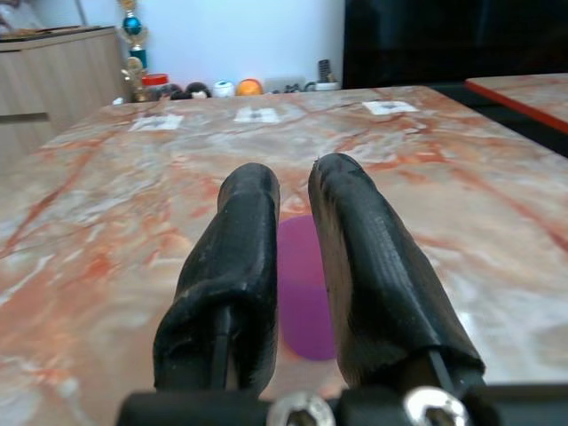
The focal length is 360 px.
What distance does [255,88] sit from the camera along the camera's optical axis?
143.2 cm

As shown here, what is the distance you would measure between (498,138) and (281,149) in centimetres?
36.8

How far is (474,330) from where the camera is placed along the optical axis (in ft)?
0.86

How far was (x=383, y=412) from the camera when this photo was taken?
69 millimetres

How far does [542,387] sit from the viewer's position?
0.07m

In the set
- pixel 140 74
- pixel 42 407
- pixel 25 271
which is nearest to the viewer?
pixel 42 407

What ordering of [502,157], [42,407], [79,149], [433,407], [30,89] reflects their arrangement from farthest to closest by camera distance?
[30,89] → [79,149] → [502,157] → [42,407] → [433,407]

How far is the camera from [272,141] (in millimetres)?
647

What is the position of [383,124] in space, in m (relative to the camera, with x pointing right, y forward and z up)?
(0.195, 0.702, 0.167)

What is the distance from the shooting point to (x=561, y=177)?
0.47 m

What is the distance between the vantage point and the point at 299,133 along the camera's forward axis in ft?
2.23

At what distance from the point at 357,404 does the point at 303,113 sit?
0.78 meters

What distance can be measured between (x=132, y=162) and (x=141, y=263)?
0.29m

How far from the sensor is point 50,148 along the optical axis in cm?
68.6

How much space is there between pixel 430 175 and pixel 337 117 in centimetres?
31.9

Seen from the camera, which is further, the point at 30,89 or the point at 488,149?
the point at 30,89

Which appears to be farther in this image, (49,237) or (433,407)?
(49,237)

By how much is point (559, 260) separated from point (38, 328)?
17.82 inches

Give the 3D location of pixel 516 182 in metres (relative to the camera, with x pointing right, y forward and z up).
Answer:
(0.302, 0.465, 0.036)

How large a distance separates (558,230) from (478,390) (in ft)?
1.26

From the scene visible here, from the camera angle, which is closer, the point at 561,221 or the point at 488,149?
the point at 561,221

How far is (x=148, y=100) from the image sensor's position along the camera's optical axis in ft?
4.45

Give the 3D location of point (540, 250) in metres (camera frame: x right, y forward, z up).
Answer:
(0.245, 0.340, -0.038)
